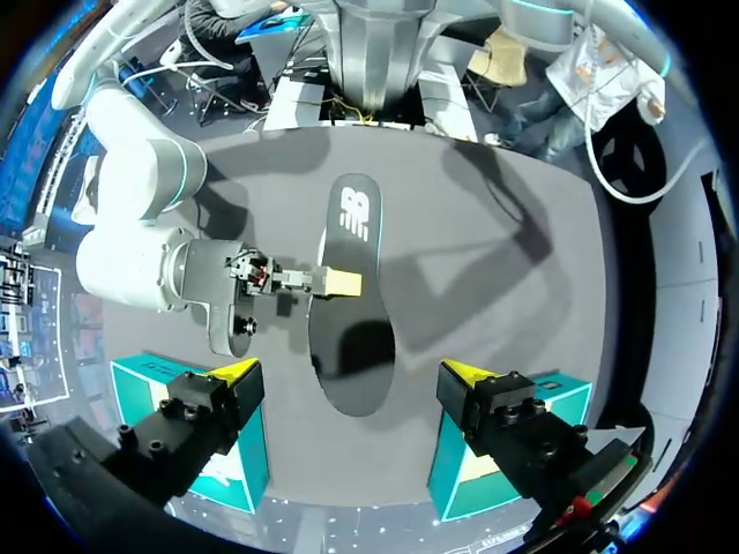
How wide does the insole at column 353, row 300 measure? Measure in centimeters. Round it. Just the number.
7
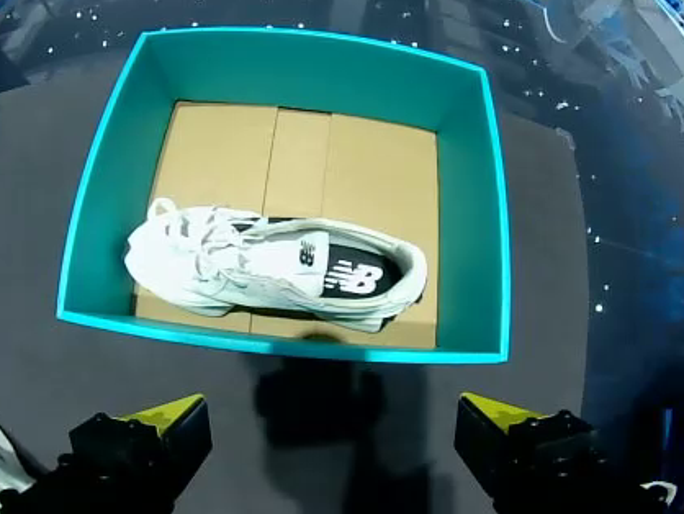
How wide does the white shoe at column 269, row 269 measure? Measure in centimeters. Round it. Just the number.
8
